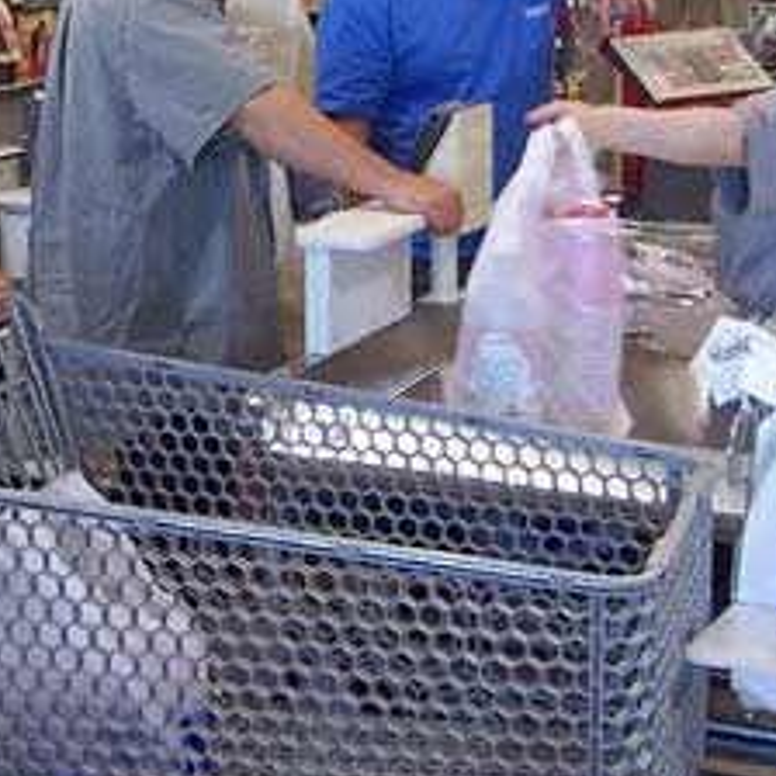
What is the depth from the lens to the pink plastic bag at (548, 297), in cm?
248.2
